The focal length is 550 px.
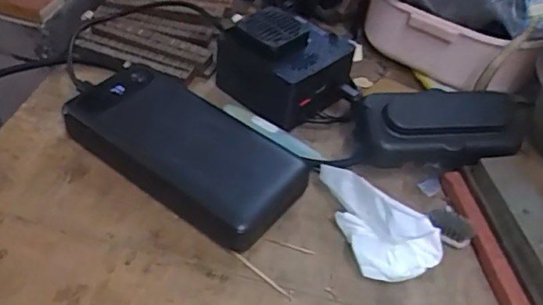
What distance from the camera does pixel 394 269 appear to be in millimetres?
301

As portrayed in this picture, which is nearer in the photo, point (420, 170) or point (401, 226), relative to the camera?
point (401, 226)

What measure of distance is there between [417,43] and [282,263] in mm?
215

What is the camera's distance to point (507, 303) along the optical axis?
0.302 meters

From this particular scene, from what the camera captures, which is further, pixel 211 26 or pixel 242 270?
pixel 211 26

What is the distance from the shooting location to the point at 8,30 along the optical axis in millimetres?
547

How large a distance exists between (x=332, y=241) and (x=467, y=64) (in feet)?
0.601

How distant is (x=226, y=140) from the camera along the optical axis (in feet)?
1.149

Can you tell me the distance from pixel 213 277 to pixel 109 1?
28.1 centimetres

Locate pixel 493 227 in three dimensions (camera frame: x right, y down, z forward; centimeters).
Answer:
(13.3, 4.5, 32.7)

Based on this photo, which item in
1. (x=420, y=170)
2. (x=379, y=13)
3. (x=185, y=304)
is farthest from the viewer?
(x=379, y=13)

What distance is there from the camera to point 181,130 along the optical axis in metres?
0.350

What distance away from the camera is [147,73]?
38.6 centimetres

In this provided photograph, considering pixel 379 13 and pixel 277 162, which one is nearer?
pixel 277 162

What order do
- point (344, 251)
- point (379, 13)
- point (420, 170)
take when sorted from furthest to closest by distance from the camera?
point (379, 13) > point (420, 170) > point (344, 251)

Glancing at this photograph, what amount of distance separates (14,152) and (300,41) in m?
0.207

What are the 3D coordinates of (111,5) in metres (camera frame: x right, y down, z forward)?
(-0.137, -0.126, 0.467)

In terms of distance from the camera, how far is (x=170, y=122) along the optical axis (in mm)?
354

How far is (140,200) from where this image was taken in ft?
1.113

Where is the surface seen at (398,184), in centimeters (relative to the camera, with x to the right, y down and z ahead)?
(8.7, 2.2, 37.2)

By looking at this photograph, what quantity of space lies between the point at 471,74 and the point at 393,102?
0.334ft

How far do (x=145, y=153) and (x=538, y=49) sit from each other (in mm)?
283

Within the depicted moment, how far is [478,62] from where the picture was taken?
1.329 feet
